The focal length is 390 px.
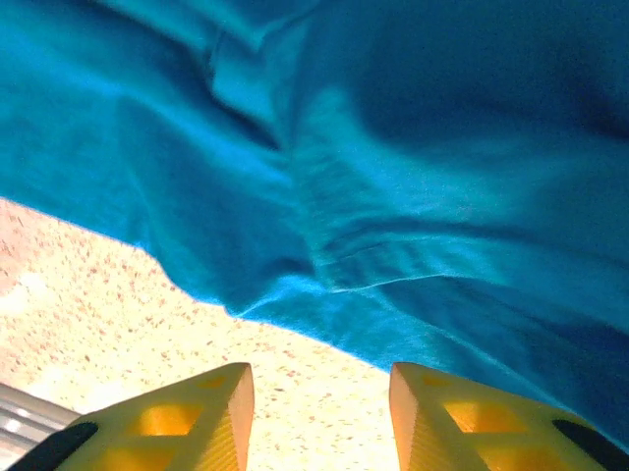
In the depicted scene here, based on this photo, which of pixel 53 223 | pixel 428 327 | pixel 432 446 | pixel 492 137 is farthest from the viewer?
pixel 53 223

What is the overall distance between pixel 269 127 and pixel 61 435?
9.9cm

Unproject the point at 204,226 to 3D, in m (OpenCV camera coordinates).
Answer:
(-0.045, -0.005, 0.157)

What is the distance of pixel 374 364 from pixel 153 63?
14.8 centimetres

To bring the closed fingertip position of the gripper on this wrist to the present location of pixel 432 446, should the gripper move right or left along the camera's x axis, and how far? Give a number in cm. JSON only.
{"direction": "right", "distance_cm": 1.8}

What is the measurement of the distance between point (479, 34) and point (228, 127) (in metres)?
0.081

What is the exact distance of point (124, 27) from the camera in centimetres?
12.4

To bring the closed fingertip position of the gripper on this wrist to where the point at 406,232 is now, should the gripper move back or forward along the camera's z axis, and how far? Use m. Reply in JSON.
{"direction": "forward", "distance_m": 0.031}

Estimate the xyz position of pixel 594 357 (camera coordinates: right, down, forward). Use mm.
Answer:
(98, 42, 134)

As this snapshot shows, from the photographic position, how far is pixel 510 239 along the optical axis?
117 mm

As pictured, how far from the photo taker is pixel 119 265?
0.192 meters

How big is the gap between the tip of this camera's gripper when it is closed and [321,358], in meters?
0.099

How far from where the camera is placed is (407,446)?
0.079 m

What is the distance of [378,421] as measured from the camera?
0.657ft

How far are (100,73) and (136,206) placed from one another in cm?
5.4

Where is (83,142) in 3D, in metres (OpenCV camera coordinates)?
(-0.094, -0.039, 0.155)

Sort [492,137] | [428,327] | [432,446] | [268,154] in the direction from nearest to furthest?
[432,446] < [492,137] < [268,154] < [428,327]

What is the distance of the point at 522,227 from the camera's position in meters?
0.115

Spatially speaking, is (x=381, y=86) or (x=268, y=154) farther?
(x=268, y=154)

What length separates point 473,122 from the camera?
0.349ft

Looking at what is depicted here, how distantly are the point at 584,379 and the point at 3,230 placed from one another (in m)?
0.274

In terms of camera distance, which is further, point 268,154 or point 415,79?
point 268,154

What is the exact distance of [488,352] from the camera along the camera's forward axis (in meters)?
0.144

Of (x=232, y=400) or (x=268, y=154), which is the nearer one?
(x=232, y=400)

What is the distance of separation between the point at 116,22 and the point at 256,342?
14.6cm

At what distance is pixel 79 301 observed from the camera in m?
0.212

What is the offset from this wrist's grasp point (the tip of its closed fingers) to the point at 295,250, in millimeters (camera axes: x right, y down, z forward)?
(-9, -30, 58)
